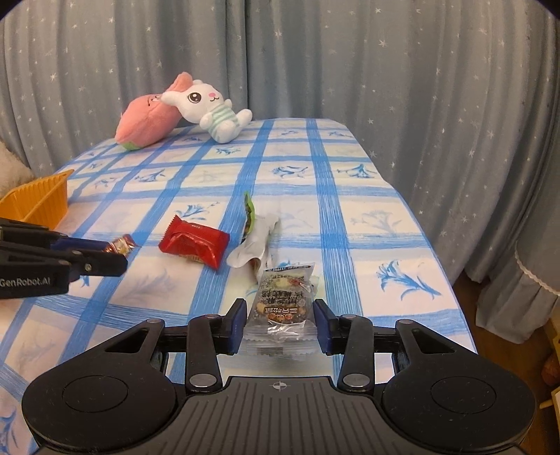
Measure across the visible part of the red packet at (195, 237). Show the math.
Actual size ≈ 3.5 cm
Edge pixels: (188, 258), (200, 224)
Apparent size = √((200 − 188)² + (258 − 224)²) = 36 px
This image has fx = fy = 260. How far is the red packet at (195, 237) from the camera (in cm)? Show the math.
Depth = focal length × actual size / apparent size = 260 × 3.5 / 36 = 25.3 cm
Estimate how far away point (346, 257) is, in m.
0.252
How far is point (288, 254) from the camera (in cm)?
25.7
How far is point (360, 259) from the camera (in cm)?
24.7
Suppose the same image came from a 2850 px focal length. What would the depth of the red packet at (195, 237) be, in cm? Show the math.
Depth = focal length × actual size / apparent size = 2850 × 3.5 / 36 = 277.1 cm
